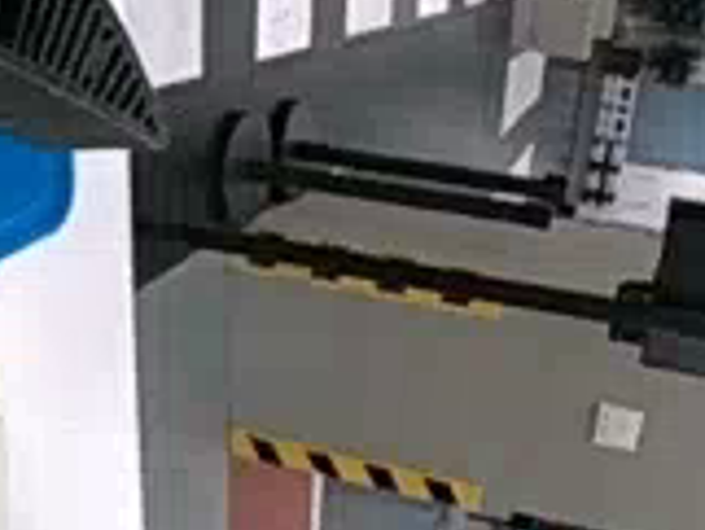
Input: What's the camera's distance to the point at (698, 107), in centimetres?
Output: I'd say 1123.6 centimetres.
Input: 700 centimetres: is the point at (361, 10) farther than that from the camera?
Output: No
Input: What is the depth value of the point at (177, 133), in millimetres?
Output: Estimated at 2403 millimetres.
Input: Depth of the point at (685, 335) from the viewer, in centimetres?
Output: I'd estimate 166.4 centimetres.
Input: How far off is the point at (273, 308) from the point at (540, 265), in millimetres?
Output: 787 millimetres
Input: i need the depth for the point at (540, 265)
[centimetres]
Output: Estimated at 274.5 centimetres.
